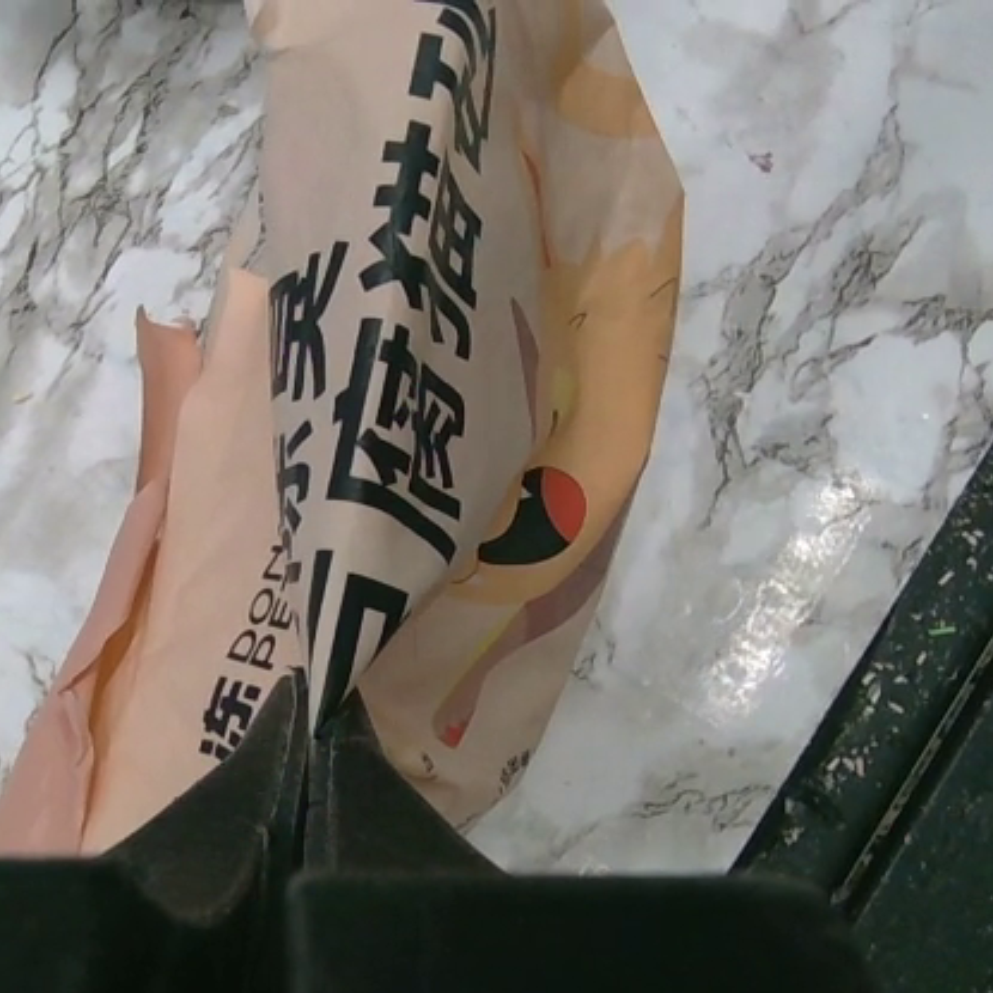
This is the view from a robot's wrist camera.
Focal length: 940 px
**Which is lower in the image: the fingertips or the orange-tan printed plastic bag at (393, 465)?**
The fingertips

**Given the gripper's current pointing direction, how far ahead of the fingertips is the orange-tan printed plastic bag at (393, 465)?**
1.1 cm

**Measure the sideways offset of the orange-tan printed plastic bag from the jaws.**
Right 1.1 cm

